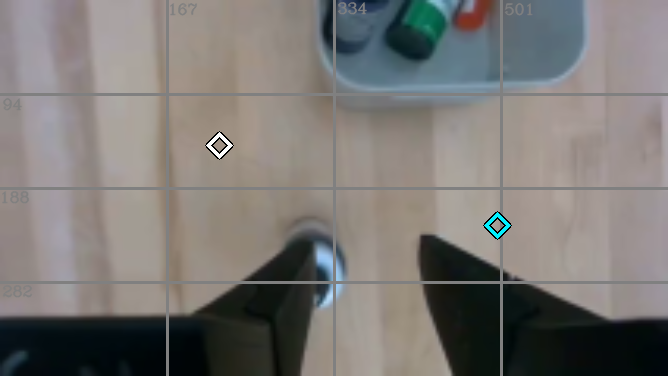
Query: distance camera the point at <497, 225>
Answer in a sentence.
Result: Relative to the camera, the point at <497, 225> sits at a depth of 25.4 cm.
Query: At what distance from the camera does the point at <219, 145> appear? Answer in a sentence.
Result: From the lens, the point at <219, 145> is about 23.2 cm away.
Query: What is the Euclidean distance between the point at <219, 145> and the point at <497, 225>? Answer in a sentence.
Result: The actual distance between the point at <219, 145> and the point at <497, 225> is close to 21.1 cm.
